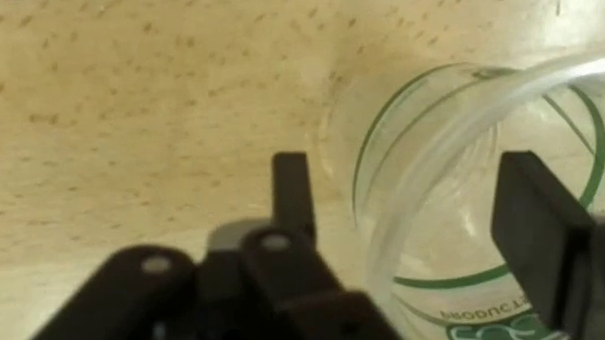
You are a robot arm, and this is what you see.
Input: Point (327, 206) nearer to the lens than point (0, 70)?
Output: No.
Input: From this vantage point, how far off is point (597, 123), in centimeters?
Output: 27.0
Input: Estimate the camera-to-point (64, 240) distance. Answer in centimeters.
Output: 24.2
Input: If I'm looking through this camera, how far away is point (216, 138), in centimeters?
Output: 24.3
